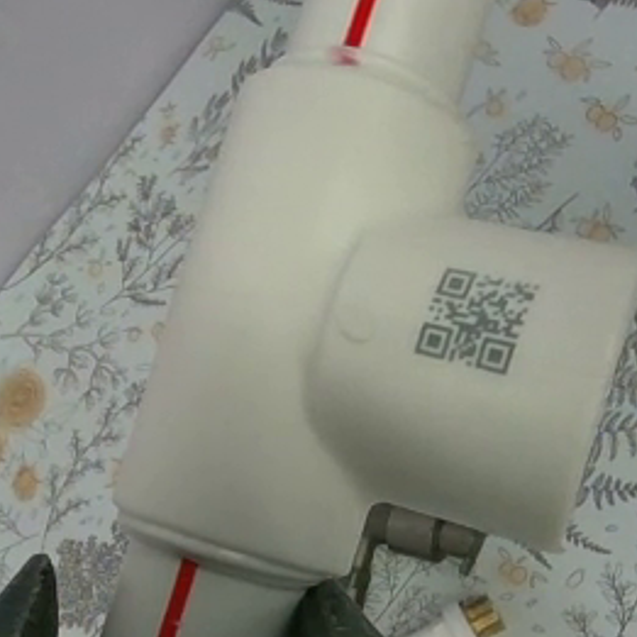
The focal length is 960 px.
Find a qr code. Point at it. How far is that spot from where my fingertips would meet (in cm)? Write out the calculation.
Where the fingertips would meet: at (177, 585), depth ≈ 14.9 cm
Qr code: at (477, 316), depth ≈ 10.5 cm
Forward = object depth - fingertip depth = 10.5 - 14.9 = -4.4 cm
Right of the fingertips ≈ 3.4 cm
Down from the fingertips ≈ -3.5 cm
Distance = sqrt(forward^2 + right^2 + down^2) = sqrt((-4.4)^2 + 3.4^2 + (-3.5)^2) = 6.6 cm
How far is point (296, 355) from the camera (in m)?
0.116
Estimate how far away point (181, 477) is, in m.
0.120
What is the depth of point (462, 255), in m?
0.109
